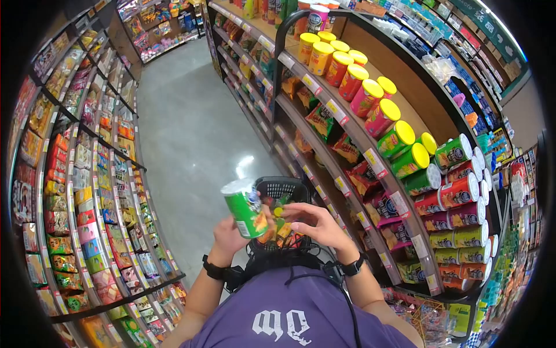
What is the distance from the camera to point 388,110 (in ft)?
1.294

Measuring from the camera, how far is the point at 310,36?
490 mm

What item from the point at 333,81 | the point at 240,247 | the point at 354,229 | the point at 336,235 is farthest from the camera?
the point at 354,229

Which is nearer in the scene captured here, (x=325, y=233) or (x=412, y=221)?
(x=325, y=233)

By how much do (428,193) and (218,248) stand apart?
59.7 centimetres

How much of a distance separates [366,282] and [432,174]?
336mm

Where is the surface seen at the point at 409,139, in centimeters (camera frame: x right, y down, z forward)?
(34.9, -9.3, 37.6)

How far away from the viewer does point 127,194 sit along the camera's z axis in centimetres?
118.6

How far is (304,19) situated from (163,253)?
1988 millimetres

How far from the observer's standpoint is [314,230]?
366 millimetres

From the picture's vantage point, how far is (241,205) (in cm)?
32.8

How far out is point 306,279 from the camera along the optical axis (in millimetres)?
383

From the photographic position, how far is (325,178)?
106.0 cm

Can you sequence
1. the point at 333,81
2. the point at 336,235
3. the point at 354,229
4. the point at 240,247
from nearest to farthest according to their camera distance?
the point at 336,235
the point at 240,247
the point at 333,81
the point at 354,229

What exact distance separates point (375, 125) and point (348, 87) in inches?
5.80

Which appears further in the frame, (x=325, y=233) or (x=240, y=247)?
(x=240, y=247)

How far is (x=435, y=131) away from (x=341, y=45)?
1.633 ft

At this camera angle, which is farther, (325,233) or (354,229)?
(354,229)

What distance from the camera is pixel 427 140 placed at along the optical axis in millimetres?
380

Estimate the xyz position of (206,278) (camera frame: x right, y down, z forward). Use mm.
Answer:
(-181, 261, 365)

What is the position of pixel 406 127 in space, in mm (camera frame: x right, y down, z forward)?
(346, -126, 380)

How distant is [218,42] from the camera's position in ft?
4.972

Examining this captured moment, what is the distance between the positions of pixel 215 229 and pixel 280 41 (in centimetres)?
71.1
